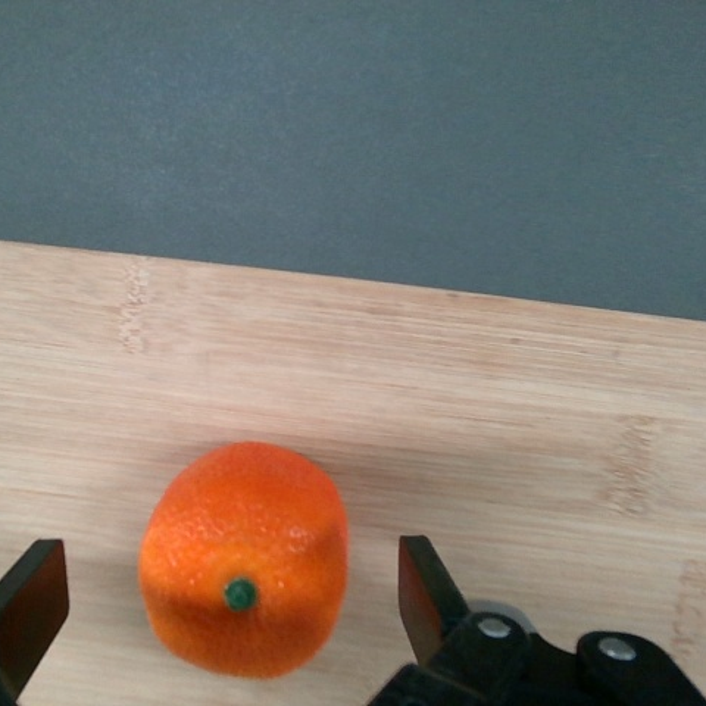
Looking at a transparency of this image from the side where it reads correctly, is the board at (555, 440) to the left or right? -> Right.
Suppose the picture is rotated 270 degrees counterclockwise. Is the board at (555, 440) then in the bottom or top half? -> Bottom.
